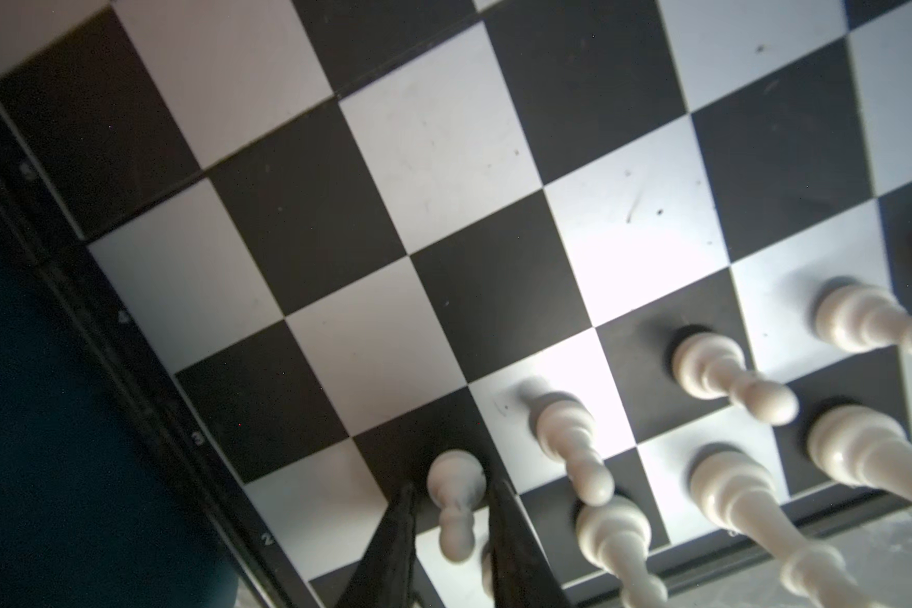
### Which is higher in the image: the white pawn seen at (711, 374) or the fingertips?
the white pawn seen at (711, 374)

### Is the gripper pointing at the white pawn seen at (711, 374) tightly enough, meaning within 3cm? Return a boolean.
false

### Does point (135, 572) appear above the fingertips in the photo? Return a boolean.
false

